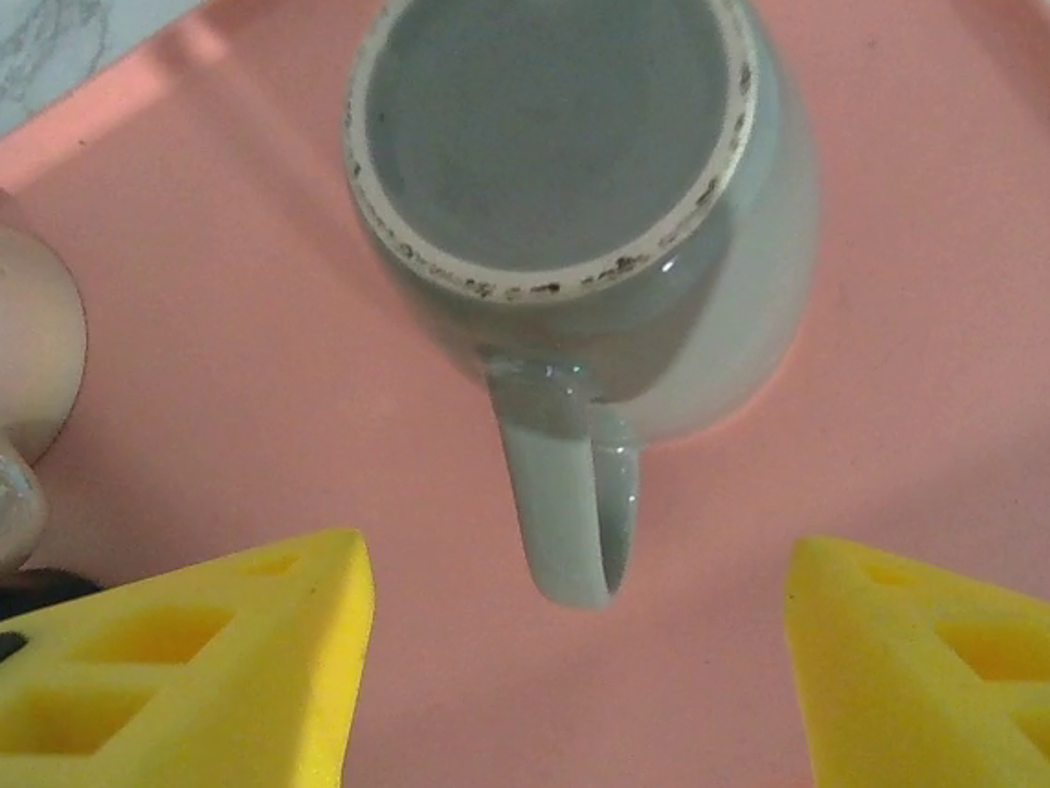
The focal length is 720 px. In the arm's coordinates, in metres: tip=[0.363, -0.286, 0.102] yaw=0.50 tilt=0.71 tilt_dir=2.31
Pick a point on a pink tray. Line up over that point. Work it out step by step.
Pink tray: at (960, 416)
Going straight down, the gripper lands at: (650, 526)
Error right in the picture ≈ 0.073 m
Error up in the picture ≈ 0.026 m
Picture right, in the arm's axes = (cos(yaw), sin(yaw)) = (cos(0.50), sin(0.50)) = (0.878, 0.479)
Picture up, in the arm's axes = (-sin(yaw), cos(yaw)) = (-0.479, 0.878)
Move = error right × picture right + error up × picture up = 0.073 × (0.878, 0.479) + 0.026 × (-0.479, 0.878) = (0.052, 0.058) m
New position = tip + move = (0.363, -0.286) + (0.052, 0.058) = (0.415, -0.228) m
Length of the move = √(0.052² + 0.058²) = 0.078 m
Lined up before the move (within 0.02 m)? 0.078 ≥ 0.02, so no
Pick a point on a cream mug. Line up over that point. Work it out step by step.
Cream mug: at (33, 303)
Going straight down, the gripper lands at: (650, 526)
Error right in the picture ≈ -0.175 m
Error up in the picture ≈ 0.059 m
Picture right, in the arm's axes = (cos(yaw), sin(yaw)) = (cos(0.50), sin(0.50)) = (0.878, 0.479)
Picture up, in the arm's axes = (-sin(yaw), cos(yaw)) = (-0.479, 0.878)
Move = error right × picture right + error up × picture up = -0.175 × (0.878, 0.479) + 0.059 × (-0.479, 0.878) = (-0.182, -0.032) m
New position = tip + move = (0.363, -0.286) + (-0.182, -0.032) = (0.181, -0.318) m
Length of the move = √((-0.182)² + (-0.032)²) = 0.185 m
Lined up before the move (within 0.02 m)? 0.185 ≥ 0.02, so no
